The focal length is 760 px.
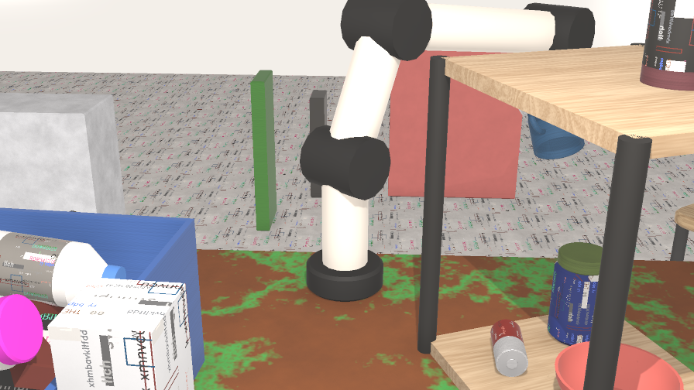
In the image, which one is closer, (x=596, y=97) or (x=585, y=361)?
(x=596, y=97)

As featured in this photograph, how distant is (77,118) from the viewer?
72.52 inches

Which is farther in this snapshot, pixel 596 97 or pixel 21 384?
pixel 21 384

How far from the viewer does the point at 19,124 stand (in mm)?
1855

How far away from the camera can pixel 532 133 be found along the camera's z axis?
132.4 centimetres

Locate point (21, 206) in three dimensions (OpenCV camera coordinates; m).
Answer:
(-0.831, 0.029, 1.934)

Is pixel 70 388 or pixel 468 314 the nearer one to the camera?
pixel 70 388

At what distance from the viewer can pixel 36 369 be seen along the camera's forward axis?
64.4 centimetres

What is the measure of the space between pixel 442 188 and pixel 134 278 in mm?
339

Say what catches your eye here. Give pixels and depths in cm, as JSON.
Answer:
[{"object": "bottle", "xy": [49, 268], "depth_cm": 71.6}, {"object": "jar", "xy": [574, 292], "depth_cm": 81.1}, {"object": "battery", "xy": [509, 348], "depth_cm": 77.5}]

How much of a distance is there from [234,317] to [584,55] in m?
0.501

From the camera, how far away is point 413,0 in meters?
0.895

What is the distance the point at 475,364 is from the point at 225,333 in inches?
11.49

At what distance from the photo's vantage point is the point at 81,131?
1.854 m

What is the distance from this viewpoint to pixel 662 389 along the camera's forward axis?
2.402 ft

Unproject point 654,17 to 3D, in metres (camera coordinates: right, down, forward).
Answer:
(0.249, -0.144, 0.616)

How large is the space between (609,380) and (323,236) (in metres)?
0.484

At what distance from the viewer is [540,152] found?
135.0 cm
